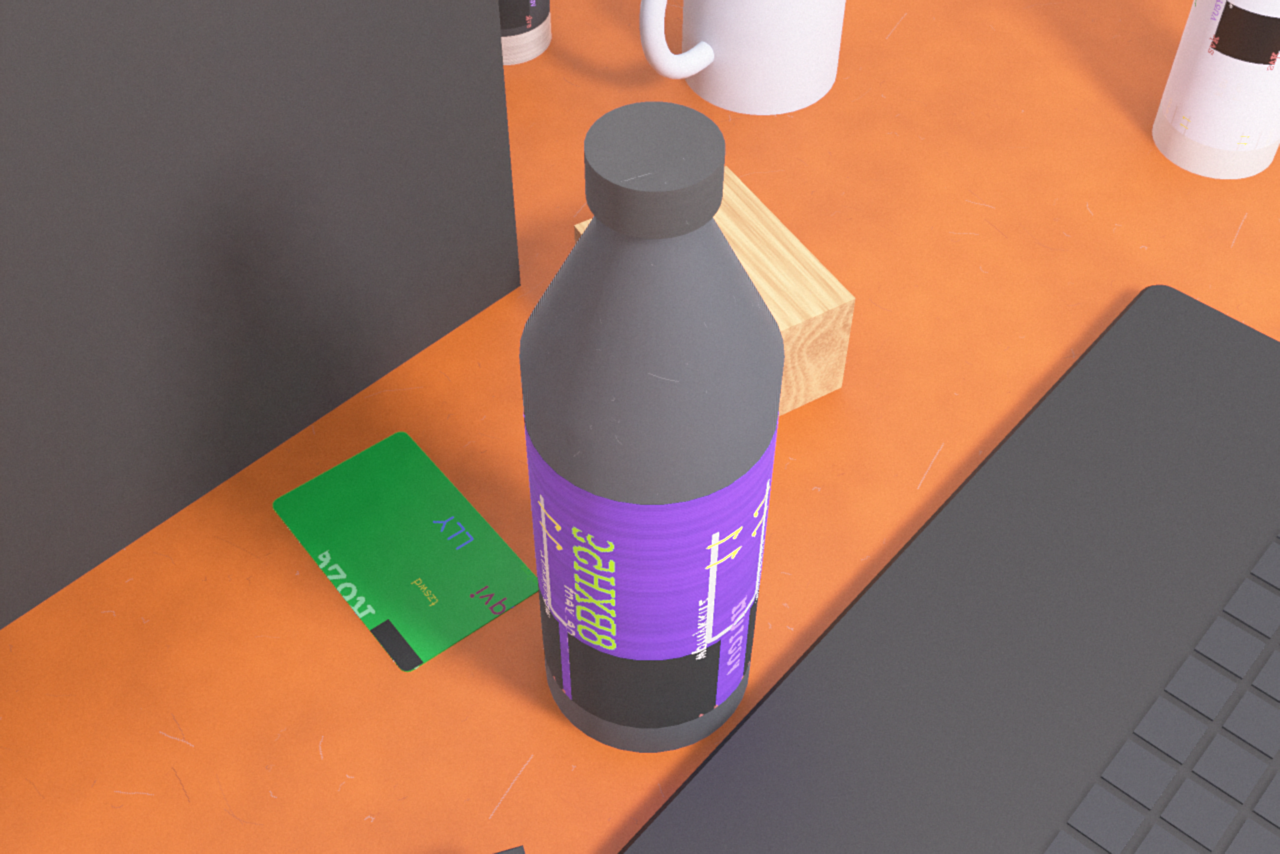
**At what distance from the camera does the bottle seen at [650, 441] appear in centimeters? Tell me briefly.**
About 34.3 cm from the camera.

**At what distance from the camera does point [26, 364] appear in centimeters? Tell me briefly.**
About 42.8 cm from the camera.

**At what distance from the camera does the card seen at [405, 550] appear in centimeters? Tell me briefly.**
About 49.9 cm from the camera.

**At what distance from the camera does point [0, 459] appear in centimeters? Tell me briefly.**
About 44.0 cm from the camera.

